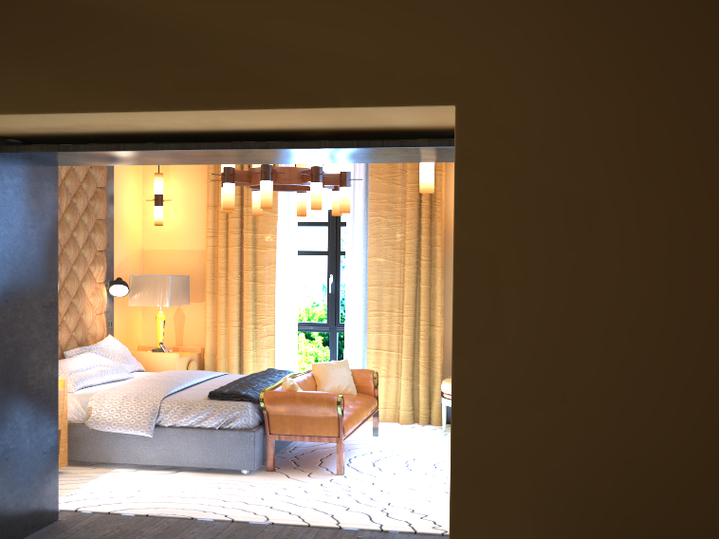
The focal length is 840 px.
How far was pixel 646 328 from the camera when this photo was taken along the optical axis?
3.31 meters

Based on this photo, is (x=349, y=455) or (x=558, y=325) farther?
(x=349, y=455)

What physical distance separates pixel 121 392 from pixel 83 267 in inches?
63.2

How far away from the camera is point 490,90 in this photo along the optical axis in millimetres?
3428

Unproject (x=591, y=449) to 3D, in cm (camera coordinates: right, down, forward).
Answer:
(94, 73, 335)

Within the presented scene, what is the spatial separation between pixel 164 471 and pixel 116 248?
2.88 meters

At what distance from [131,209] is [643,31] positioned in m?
6.37

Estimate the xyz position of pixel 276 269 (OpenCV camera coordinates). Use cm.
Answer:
(-83, 0, 845)

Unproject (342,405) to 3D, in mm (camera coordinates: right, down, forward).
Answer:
(-121, 999, 6148)

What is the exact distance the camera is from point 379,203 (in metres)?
8.24

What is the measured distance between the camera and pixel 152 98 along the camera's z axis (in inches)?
146

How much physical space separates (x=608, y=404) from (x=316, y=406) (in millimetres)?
3094

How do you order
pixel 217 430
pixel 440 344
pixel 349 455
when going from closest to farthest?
pixel 217 430, pixel 349 455, pixel 440 344

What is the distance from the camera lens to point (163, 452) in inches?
244

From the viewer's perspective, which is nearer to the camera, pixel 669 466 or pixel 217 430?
pixel 669 466

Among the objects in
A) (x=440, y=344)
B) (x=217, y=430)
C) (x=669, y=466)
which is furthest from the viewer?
(x=440, y=344)

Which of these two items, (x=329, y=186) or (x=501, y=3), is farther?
(x=329, y=186)

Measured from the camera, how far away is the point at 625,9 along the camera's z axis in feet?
10.9

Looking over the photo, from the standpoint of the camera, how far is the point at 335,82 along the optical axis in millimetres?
3558

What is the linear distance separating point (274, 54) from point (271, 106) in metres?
0.22

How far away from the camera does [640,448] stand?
3.31 m

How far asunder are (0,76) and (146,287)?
443 cm

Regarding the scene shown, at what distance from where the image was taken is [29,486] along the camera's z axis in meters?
4.77
